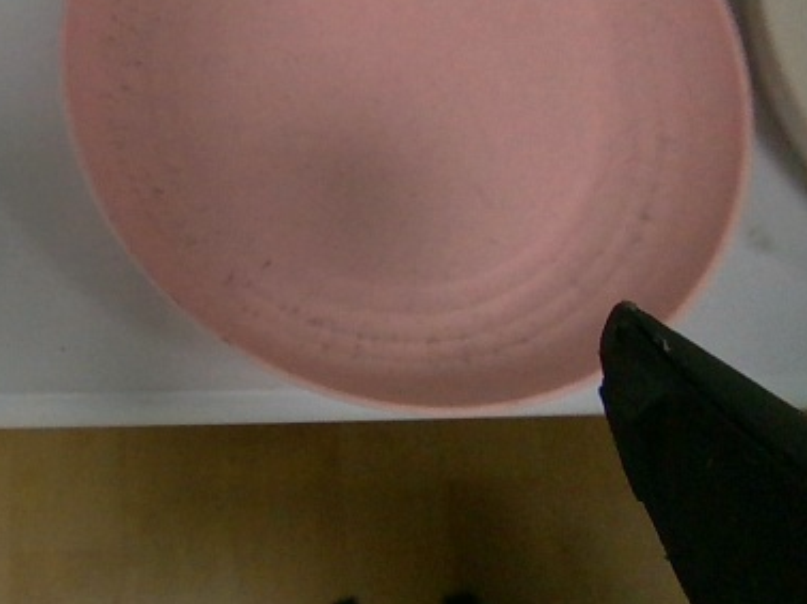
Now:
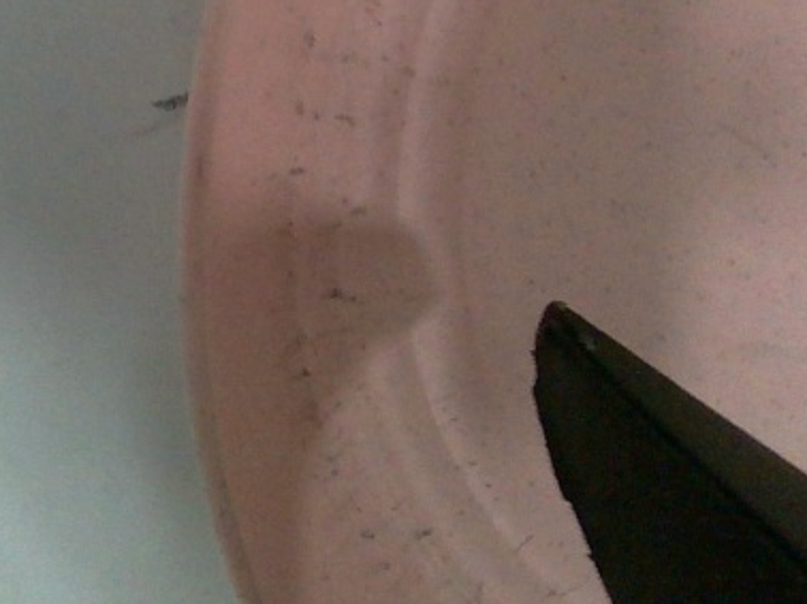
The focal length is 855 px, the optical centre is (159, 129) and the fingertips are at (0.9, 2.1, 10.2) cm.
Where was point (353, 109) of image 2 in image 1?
[129, 24]
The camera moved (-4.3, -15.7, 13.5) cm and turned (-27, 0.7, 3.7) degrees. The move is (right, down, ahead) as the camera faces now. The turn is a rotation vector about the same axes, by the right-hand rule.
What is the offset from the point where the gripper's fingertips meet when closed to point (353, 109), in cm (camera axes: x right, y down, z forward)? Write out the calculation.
Same point in image 1: (129, 24)
Lens distortion: small
Corrected for the turn = (129, 24) rotated by (27, -0.7, -3.7) degrees = (88, -444)
Parallax in y = -444 − 109 = -553 px
Pixels from centre = -444 − 129 = -573 px
Depth = (focal length × move down − pixels from centre × move ahead) / parallax = (855 × (-15.7) − (-573) × 13.5) / (-553) = (-13423.5 − (-7735.5)) / (-553) = -5688 / (-553) = 10.3 cm
Right of the camera = (x − centre x) × depth / focal length = (353 − 159) × 10.3 / 855 = 2.3 cm
Down from the camera = (y − centre y) × depth / focal length = (109 − 129) × 10.3 / 855 = -0.2 cm
Offset = (right, down, depth) − fingertips = (2.3, -0.2, 10.3) − (0.9, 2.1, 10.2) = (1.4, -2.3, 0.1) cm
Between the fingers? no
